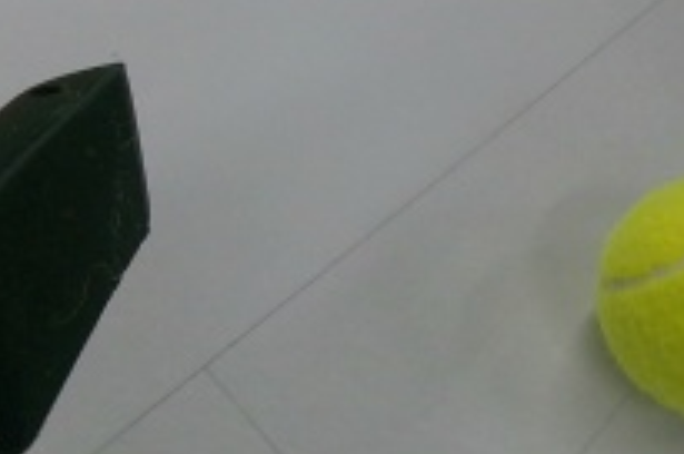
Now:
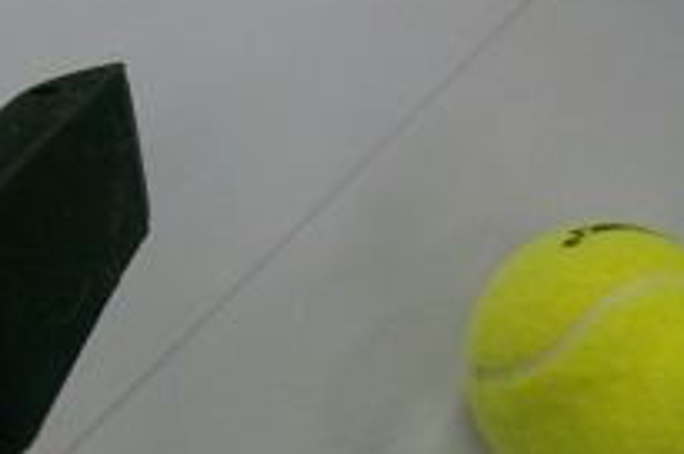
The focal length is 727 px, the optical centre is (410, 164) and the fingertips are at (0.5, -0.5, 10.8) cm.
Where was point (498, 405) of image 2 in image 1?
[632, 306]
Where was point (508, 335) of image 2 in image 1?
[645, 249]
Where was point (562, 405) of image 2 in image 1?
out of view
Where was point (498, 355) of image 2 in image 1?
[634, 266]
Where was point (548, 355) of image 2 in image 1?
[682, 263]
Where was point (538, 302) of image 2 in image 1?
[673, 222]
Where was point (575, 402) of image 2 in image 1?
out of view
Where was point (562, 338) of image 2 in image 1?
out of view
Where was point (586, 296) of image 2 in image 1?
out of view
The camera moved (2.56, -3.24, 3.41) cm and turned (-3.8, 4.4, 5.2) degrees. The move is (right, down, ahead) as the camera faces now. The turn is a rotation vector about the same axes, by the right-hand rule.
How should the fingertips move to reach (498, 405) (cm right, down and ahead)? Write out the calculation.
In image 1: (632, 306)
Lens distortion: small
With the camera's turn undone = (632, 306) rotated by (3.8, -4.4, -5.2) degrees = (580, 237)
Disparity in y = 237 - 405 = -168 px
Pixels from centre = 237 - 164 = 73 px
Depth = (focal length × move down - pixels from centre × move ahead) / disparity = (727 × (-3.24) - 73 × 3.41) / (-168) = (-2355.48 - 248.93) / (-168) = -2604.41 / (-168) = 15.5 cm
Right of the camera = (x - centre x) × depth / focal length = (498 - 410) × 15.5 / 727 = 1.9 cm
Down from the camera = (y - centre y) × depth / focal length = (405 - 164) × 15.5 / 727 = 5.1 cm
Offset = (right, down, depth) - fingertips = (1.9, 5.1, 15.5) - (0.5, -0.5, 10.8) = (1.4, 5.6, 4.7) cm
Between the fingers? no
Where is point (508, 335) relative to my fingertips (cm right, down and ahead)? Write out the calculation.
In image 1: (645, 249)
Lens distortion: small
With the camera's turn undone = (645, 249) rotated by (3.8, -4.4, -5.2) degrees = (588, 181)
Disparity in y = 181 - 335 = -154 px
Pixels from centre = 181 - 164 = 17 px
Depth = (focal length × move down - pixels from centre × move ahead) / disparity = (727 × (-3.24) - 17 × 3.41) / (-154) = (-2355.48 - 57.97) / (-154) = -2413.45 / (-154) = 15.7 cm
Right of the camera = (x - centre x) × depth / focal length = (508 - 410) × 15.7 / 727 = 2.1 cm
Down from the camera = (y - centre y) × depth / focal length = (335 - 164) × 15.7 / 727 = 3.7 cm
Offset = (right, down, depth) - fingertips = (2.1, 3.7, 15.7) - (0.5, -0.5, 10.8) = (1.6, 4.2, 4.9) cm
Between the fingers? no
